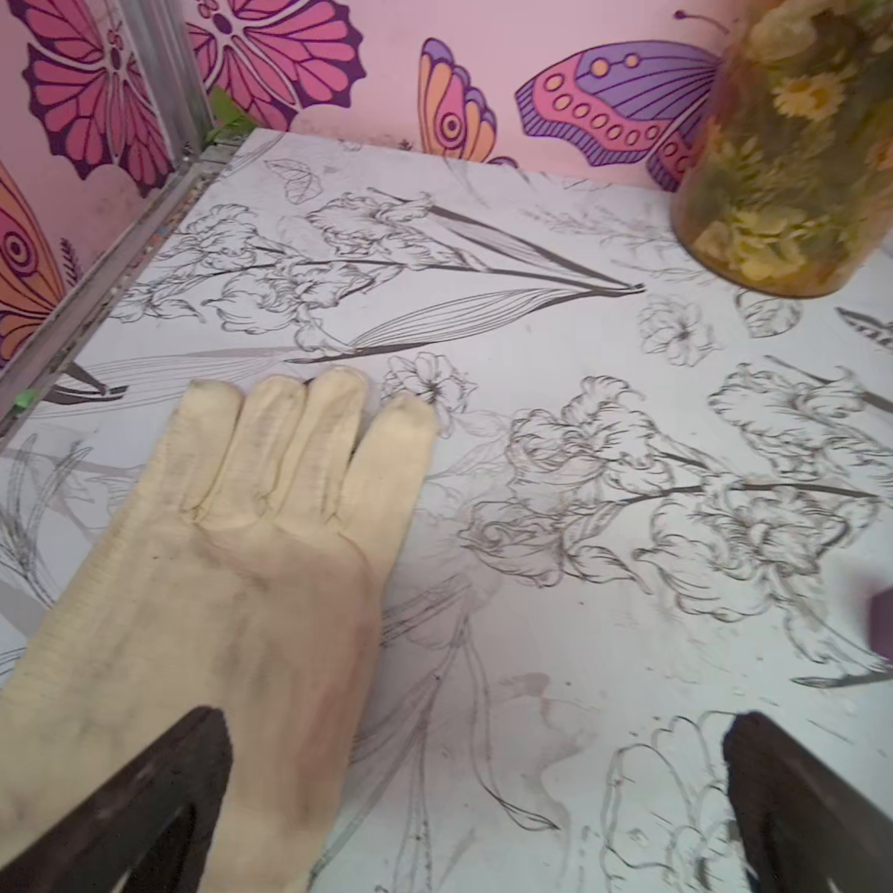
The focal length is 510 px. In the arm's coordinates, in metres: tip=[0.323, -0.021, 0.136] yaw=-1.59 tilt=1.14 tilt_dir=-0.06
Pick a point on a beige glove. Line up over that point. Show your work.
Beige glove: at (216, 596)
Spot straight below the gripper: (448, 812)
Offset right in the image: about -0.101 m
Offset up in the image: about 0.070 m
Image right, in the arm's axes = (cos(yaw), sin(yaw)) = (cos(-1.59), sin(-1.59)) = (-0.019, -1.000)
Image up, in the arm's axes = (-sin(yaw), cos(yaw)) = (1.000, -0.019)
Move = offset right * image right + offset up * image up = -0.101 * (-0.019, -1.000) + 0.070 * (1.000, -0.019) = (0.072, 0.100) m
Target = tip + move = (0.323, -0.021) + (0.072, 0.100) = (0.395, 0.079) m
Distance to move = sqrt(0.072^2 + 0.100^2) = 0.123 m
Lined up to begin with (within 0.02 m)? 0.123 >= 0.02, so no
